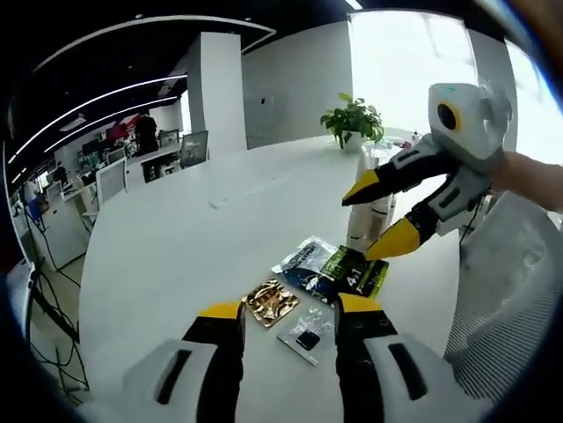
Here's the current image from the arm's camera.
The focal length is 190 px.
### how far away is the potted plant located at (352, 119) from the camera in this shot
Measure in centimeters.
Maybe 89 centimeters.

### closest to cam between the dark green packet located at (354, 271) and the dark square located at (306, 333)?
The dark square is the nearer one.

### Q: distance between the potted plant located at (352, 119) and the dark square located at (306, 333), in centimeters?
102 centimeters or so.

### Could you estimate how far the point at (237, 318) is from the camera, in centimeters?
Depth: 8 centimeters.

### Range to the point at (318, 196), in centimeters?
I'd estimate 51 centimeters.

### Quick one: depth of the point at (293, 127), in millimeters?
Its depth is about 2964 millimeters.

